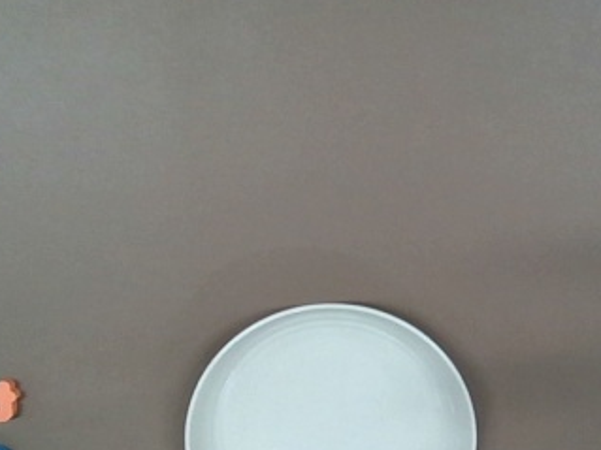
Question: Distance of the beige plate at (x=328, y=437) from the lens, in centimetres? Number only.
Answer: 50.4

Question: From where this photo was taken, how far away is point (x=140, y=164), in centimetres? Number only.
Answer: 49.1

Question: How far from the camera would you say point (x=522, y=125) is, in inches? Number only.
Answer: 18.6

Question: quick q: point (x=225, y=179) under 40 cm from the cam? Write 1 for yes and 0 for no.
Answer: 0

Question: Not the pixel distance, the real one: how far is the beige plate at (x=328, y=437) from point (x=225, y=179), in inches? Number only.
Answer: 7.6

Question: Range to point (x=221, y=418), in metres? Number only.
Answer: 0.502

